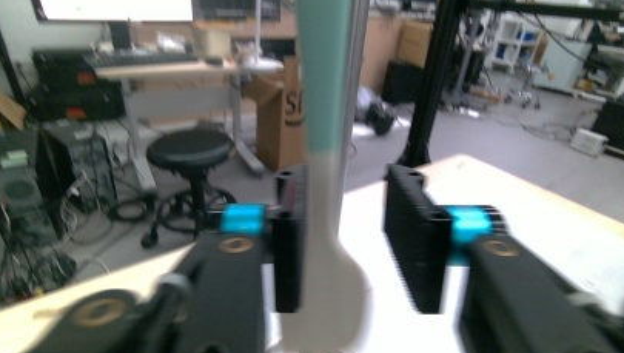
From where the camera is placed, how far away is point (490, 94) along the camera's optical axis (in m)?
3.579

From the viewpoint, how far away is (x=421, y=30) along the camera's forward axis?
322.5 centimetres

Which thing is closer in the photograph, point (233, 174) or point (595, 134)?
point (233, 174)

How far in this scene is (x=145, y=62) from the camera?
144.9 cm

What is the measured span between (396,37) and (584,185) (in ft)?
6.937

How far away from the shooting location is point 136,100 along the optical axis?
1.767 m

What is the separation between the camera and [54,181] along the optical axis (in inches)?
55.26

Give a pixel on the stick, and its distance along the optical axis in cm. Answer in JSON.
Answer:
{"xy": [327, 147], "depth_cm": 8.1}

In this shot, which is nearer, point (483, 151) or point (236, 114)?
point (236, 114)

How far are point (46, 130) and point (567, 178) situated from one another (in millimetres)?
2967

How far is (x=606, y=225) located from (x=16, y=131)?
1.981 metres

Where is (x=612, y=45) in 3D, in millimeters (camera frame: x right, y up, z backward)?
(3417, 1490, -3758)

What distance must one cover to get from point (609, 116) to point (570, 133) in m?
0.494

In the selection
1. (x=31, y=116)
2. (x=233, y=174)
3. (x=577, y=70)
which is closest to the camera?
(x=233, y=174)

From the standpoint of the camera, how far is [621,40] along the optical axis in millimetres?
3684

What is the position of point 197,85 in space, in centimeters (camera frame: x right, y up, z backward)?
(-66.2, 52.8, -194.5)

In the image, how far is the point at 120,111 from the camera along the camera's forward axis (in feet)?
8.147

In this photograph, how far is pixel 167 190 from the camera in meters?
1.737
